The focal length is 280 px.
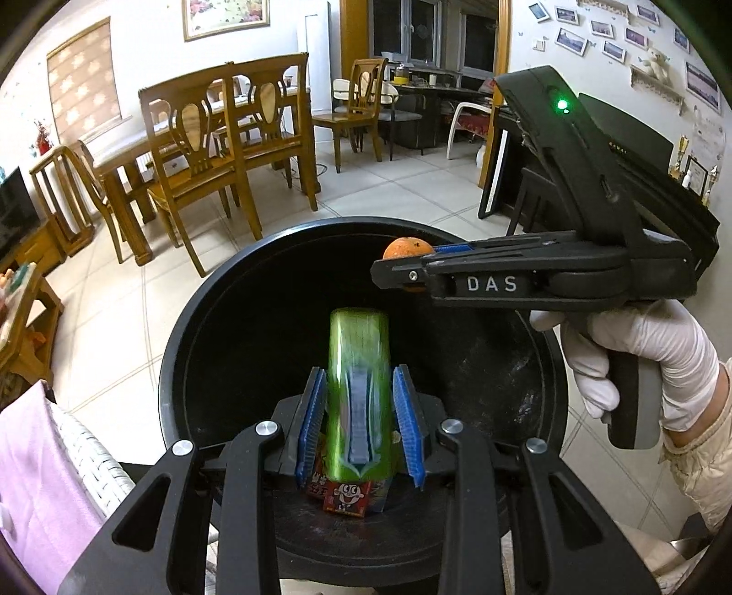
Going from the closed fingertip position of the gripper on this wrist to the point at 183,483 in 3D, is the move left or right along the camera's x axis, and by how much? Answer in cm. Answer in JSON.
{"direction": "left", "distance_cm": 4.6}

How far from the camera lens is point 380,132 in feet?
8.527

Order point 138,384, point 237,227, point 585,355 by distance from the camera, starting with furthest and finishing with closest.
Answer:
point 237,227 → point 138,384 → point 585,355

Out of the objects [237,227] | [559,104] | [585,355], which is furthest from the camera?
[237,227]

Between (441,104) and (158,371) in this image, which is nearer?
(158,371)

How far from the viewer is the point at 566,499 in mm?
45

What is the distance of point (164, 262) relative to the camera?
1.456 metres

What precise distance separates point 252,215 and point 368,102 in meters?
1.700

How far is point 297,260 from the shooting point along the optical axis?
27.0cm

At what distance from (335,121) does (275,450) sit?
2.552 m

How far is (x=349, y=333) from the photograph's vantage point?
0.420 feet

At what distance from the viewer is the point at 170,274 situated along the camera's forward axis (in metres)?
1.380

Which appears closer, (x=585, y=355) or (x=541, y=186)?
(x=585, y=355)

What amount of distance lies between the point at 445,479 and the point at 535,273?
80 mm

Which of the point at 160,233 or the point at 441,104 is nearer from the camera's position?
the point at 160,233

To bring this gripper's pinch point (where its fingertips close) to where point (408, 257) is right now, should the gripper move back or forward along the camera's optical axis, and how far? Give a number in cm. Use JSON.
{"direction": "forward", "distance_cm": 3.0}

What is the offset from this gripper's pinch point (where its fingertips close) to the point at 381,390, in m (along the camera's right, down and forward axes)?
(0.009, 0.000, -0.017)

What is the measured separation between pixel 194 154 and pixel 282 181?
3.889ft

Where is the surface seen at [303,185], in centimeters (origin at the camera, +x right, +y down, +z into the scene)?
(-40.6, -86.5, 185.7)

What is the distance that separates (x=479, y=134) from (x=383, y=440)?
119.39 inches

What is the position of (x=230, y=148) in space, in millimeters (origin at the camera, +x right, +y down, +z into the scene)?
(-645, -782, 1133)

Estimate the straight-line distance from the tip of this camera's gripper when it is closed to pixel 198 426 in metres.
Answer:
0.116

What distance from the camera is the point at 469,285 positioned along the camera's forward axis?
114 mm

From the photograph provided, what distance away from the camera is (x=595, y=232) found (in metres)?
0.082

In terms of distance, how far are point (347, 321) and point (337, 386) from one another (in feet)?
0.103

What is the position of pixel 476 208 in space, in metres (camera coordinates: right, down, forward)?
(0.870, -0.736, 1.895)

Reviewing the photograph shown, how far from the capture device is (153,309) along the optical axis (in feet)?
3.917
